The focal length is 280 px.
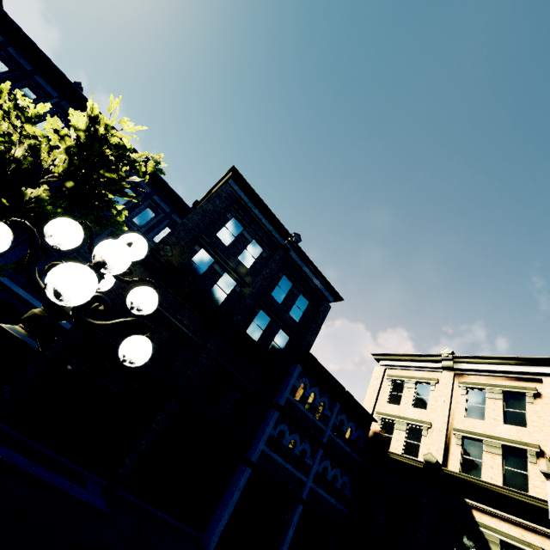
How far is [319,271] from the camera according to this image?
63.0ft

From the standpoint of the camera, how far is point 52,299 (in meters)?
1.50

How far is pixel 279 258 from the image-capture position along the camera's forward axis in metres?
17.8

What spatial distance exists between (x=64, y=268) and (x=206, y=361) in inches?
508

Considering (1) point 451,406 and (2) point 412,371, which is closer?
(1) point 451,406

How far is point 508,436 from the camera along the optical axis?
14.2 meters

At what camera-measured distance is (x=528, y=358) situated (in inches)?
615

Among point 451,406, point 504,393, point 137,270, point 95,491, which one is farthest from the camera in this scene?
point 451,406

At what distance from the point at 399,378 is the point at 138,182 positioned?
22619 millimetres

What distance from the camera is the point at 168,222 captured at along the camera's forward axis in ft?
59.3

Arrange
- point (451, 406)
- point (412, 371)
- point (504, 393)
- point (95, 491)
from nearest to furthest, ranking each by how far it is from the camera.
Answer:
point (95, 491)
point (504, 393)
point (451, 406)
point (412, 371)

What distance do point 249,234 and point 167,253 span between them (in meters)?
5.48

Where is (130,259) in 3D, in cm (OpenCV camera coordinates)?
(-104, -11, 197)

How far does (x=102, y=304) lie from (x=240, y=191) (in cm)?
1557

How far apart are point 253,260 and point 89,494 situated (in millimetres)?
12127

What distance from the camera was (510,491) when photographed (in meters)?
12.3

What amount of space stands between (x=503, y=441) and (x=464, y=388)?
11.2 ft

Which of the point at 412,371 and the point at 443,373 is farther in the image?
the point at 412,371

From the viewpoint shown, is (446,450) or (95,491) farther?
(446,450)

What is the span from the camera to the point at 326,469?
1616cm

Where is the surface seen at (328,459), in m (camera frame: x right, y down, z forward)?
(3.18, 10.91, 16.28)

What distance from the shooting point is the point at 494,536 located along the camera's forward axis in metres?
12.0

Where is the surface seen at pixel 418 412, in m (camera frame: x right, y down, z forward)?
(9.37, 8.97, 18.00)
